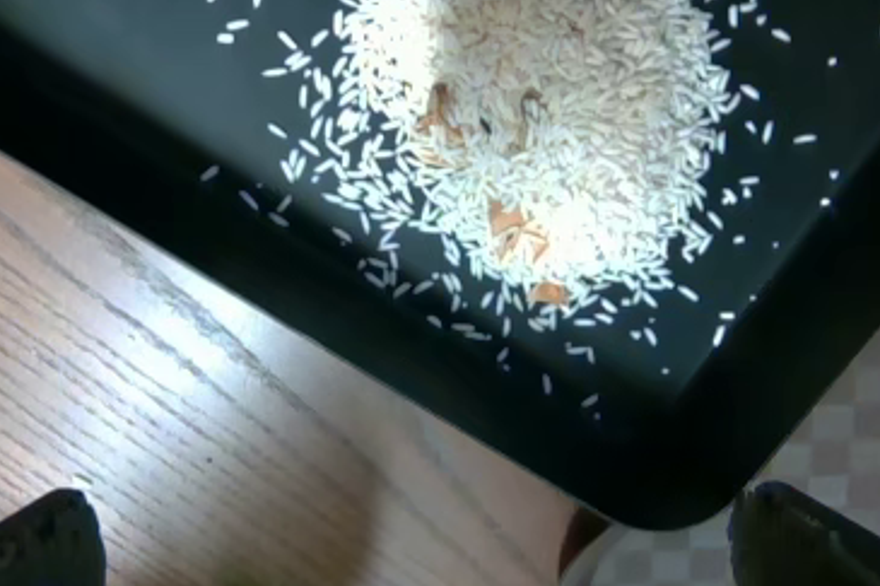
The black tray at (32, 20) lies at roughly 222 mm from the camera.
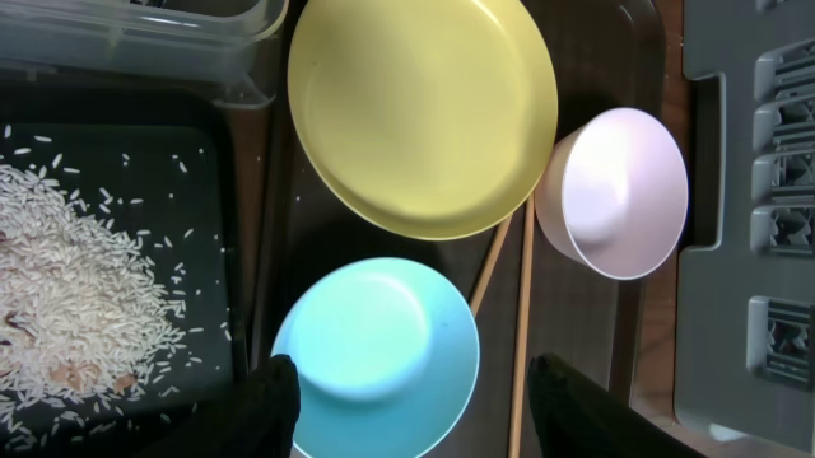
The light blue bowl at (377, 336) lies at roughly 272 mm from the camera.
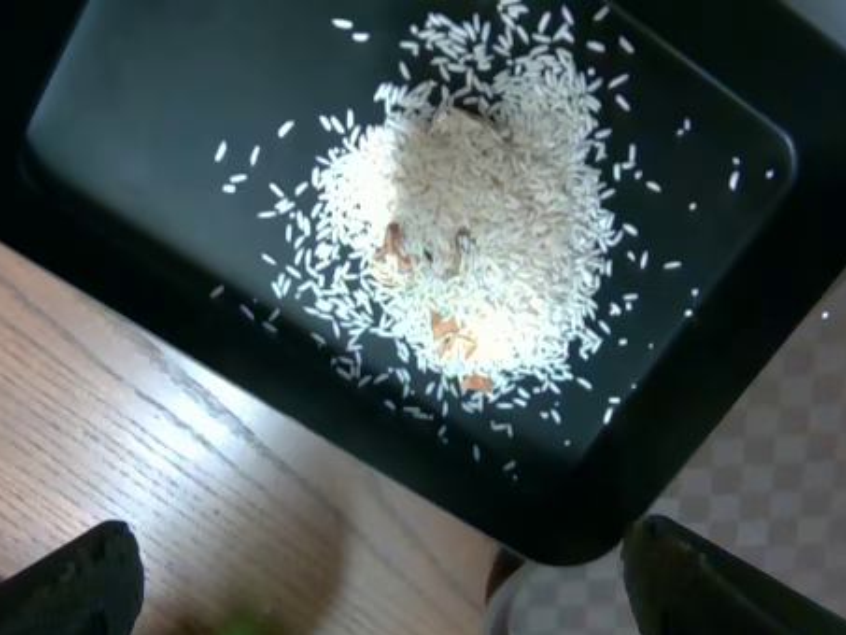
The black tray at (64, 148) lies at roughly 222 mm from the camera.
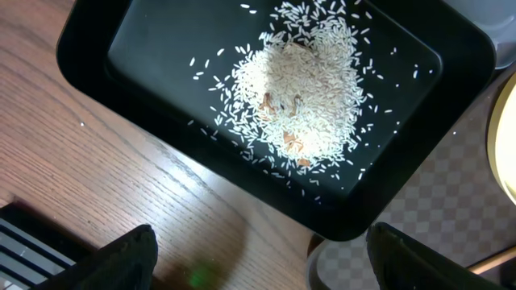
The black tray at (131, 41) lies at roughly 217 mm from the camera.
